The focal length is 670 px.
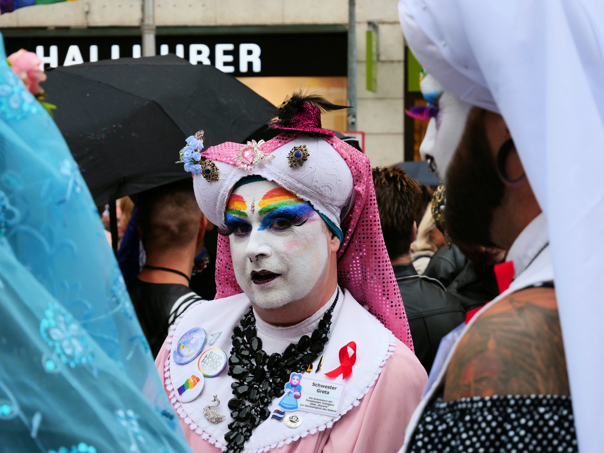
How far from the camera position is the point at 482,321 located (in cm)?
119

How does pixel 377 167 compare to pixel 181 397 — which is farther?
pixel 377 167

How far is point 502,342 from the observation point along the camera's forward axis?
113 centimetres

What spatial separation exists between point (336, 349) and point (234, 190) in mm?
668

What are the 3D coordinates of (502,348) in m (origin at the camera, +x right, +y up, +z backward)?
(0.33, -0.20, -1.12)

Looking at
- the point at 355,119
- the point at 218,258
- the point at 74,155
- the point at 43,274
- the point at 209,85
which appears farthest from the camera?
the point at 355,119

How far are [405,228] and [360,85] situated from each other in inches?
315

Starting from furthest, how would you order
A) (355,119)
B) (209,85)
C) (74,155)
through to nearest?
(355,119) > (209,85) > (74,155)

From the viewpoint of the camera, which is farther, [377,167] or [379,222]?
[377,167]

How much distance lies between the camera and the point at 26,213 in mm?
1130

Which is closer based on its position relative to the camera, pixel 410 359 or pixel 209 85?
pixel 410 359

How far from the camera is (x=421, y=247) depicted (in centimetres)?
568

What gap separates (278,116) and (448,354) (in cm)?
136

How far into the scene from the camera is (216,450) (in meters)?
2.25

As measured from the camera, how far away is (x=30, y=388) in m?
1.07

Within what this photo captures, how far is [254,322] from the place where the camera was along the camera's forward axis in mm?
2534

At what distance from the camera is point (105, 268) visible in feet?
3.98

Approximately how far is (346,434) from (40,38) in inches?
446

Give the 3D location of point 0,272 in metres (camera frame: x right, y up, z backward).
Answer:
(-0.48, -0.07, -1.07)

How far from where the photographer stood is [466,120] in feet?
4.53

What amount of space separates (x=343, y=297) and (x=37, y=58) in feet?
5.05

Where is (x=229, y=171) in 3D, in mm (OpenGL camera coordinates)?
(-261, 197, -2407)

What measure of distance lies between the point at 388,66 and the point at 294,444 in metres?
9.84
